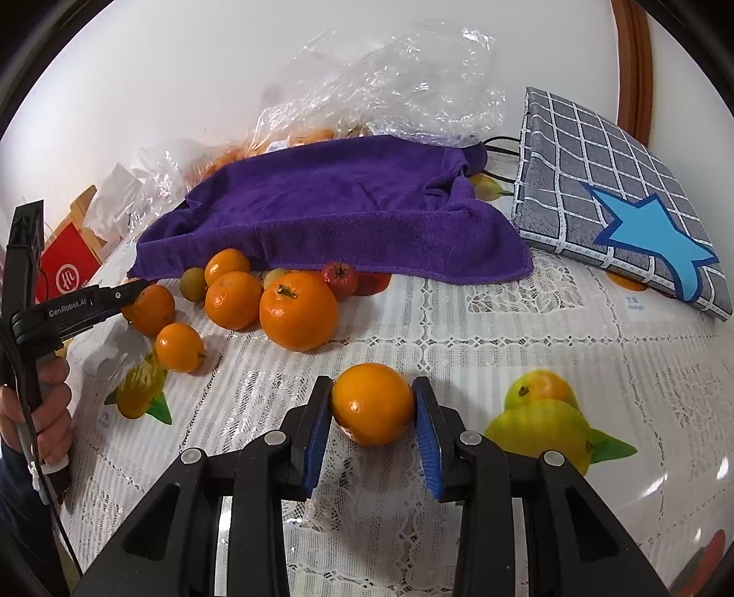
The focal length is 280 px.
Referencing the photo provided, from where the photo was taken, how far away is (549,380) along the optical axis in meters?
0.117

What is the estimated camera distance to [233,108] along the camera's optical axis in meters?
0.417

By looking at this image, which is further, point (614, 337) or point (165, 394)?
point (165, 394)

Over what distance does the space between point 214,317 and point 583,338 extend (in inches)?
8.63

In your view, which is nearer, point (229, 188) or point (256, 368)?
point (256, 368)

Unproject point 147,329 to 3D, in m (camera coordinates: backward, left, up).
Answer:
(-0.169, 0.175, -0.012)

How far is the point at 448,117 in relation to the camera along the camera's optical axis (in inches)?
10.74

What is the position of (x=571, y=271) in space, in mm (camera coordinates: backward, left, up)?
(-158, -137, 29)

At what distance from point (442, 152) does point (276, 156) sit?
225 mm

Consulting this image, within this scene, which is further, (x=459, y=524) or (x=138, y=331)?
(x=138, y=331)

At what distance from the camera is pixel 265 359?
0.152m

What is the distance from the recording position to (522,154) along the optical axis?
0.237 metres

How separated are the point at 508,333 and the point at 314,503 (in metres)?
0.126

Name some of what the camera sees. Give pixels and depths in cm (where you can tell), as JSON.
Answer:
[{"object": "towel", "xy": [334, 211]}, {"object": "checked bag", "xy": [610, 202]}, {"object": "tabletop", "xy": [527, 348], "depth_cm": 13.1}]

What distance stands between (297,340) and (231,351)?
56 mm

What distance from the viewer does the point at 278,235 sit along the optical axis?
18.4 centimetres

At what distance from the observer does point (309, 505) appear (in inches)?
3.78

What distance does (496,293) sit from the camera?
0.159 meters
